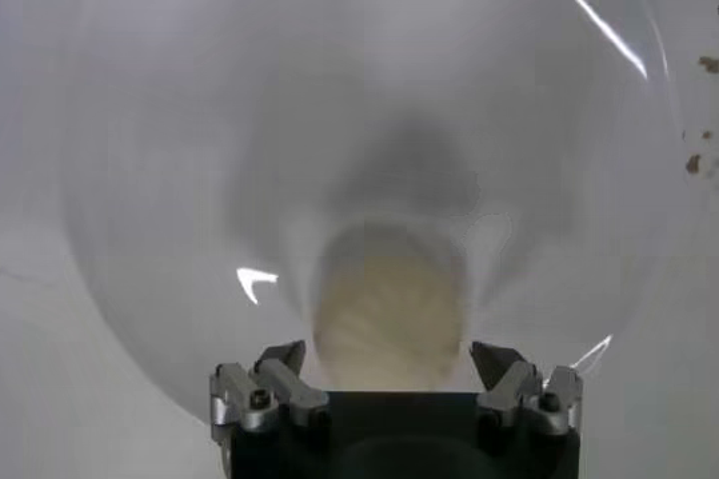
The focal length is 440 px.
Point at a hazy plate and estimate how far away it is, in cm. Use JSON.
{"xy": [179, 200], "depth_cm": 23.4}
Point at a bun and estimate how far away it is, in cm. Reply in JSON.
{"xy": [386, 320], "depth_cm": 25.3}
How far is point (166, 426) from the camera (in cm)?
25.4
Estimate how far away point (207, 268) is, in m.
0.242
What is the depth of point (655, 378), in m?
0.275
